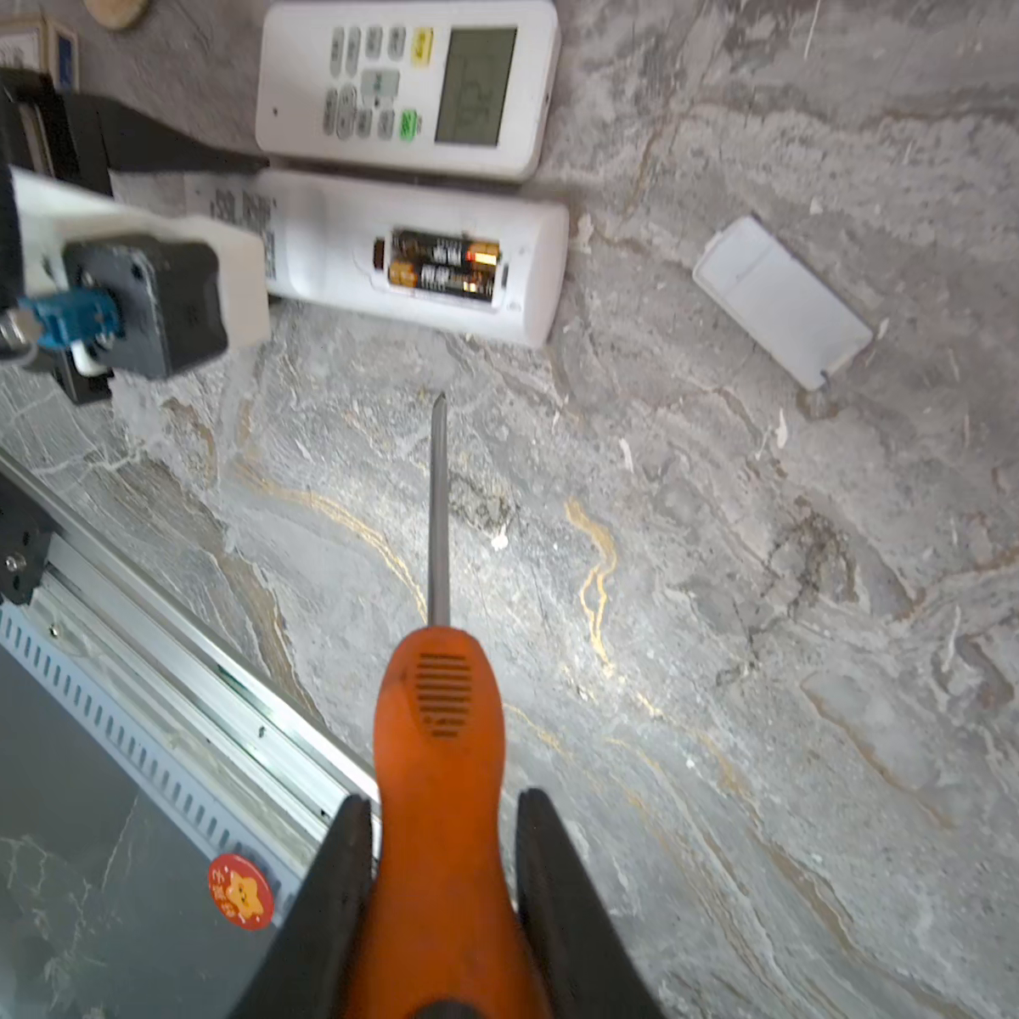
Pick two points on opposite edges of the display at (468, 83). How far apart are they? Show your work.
Actual span ≈ 2.5 cm
Edges: (444, 80), (506, 89)
Apparent span = sqrt((506 - 444)^2 + (89 - 80)^2) = 63 px
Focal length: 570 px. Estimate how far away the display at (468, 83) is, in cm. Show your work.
Depth = focal length * actual span / apparent span = 570 * 2.5 / 63 = 22.6 cm
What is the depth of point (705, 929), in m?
0.25
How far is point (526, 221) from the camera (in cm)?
21.3
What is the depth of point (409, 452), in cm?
27.0
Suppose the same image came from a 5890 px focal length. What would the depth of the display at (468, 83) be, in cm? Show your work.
Depth = focal length * actual span / apparent span = 5890 * 2.5 / 63 = 233.7 cm
